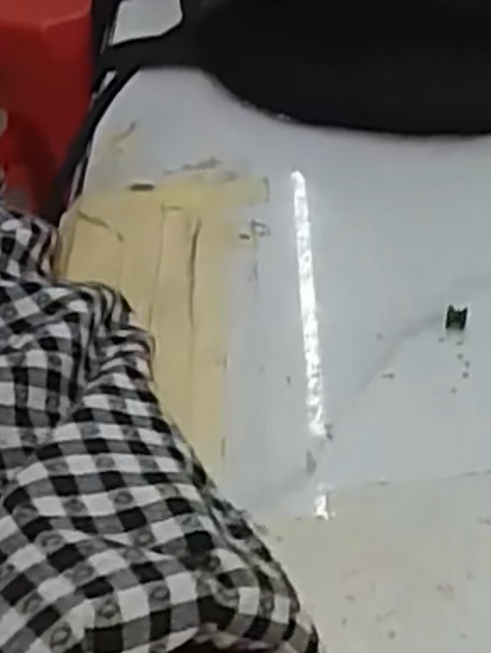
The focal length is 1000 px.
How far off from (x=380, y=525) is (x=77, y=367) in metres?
0.097

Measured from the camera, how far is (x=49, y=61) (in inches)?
41.35

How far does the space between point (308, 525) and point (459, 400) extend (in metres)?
0.064

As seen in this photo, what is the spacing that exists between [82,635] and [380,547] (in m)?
0.130

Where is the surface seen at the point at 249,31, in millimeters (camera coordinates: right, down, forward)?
(2, -124, 424)

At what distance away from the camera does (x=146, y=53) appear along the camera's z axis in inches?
18.32

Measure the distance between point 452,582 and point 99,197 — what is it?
208 mm

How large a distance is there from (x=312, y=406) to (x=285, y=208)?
10.0cm

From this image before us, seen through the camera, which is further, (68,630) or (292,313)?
(292,313)

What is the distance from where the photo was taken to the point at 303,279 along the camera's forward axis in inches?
13.96

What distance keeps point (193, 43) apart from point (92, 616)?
0.330 meters

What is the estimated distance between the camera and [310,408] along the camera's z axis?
315mm

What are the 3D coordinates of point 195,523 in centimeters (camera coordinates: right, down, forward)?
(-1.0, 3.8, 19.4)

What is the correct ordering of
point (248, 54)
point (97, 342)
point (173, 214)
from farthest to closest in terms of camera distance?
point (248, 54), point (173, 214), point (97, 342)

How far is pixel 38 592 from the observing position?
16.8 centimetres

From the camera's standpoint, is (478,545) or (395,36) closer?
(478,545)

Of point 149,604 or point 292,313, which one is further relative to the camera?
point 292,313

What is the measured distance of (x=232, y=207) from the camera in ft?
1.273

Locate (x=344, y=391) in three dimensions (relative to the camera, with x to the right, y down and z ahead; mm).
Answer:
(32, 21, 319)

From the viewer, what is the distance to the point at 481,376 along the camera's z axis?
31.8 cm

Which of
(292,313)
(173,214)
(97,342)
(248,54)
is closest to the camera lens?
(97,342)

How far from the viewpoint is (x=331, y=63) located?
43.5cm

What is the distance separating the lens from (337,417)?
310 millimetres
